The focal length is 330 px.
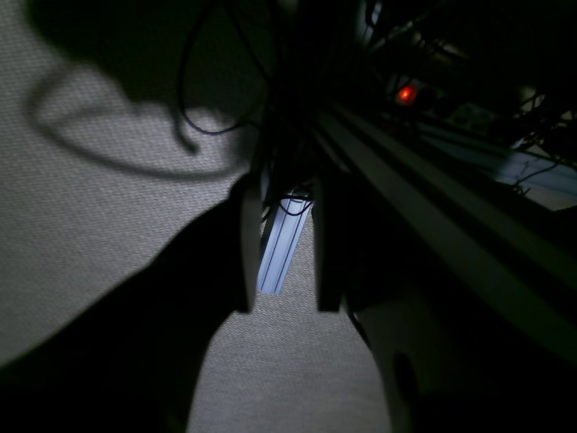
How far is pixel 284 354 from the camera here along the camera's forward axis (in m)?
0.940

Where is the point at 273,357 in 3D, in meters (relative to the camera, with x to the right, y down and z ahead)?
(-0.042, 0.409, 0.942)

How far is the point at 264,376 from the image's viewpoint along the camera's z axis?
979 millimetres

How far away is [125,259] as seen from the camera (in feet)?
2.455

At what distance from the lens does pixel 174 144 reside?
63.2cm

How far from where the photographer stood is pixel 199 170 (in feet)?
2.158

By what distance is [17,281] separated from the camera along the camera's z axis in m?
0.764

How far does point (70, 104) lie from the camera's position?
59.2cm

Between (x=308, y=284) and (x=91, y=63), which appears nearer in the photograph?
(x=91, y=63)

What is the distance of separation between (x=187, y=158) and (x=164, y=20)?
232mm

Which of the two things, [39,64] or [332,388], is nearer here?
[39,64]

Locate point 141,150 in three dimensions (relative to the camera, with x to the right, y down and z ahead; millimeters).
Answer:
(-281, -127, 634)

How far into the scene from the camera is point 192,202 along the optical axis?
2.262 ft

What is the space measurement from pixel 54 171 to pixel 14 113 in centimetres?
11.5

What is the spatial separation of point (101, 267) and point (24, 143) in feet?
0.965

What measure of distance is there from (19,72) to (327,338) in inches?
35.17

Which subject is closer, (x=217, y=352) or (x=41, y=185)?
(x=41, y=185)

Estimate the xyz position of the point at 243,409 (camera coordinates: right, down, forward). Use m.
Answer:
(-0.146, 0.624, 1.046)

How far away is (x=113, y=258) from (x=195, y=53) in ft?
1.569

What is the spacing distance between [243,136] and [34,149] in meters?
0.395

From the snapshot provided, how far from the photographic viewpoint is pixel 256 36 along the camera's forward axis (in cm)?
55.4
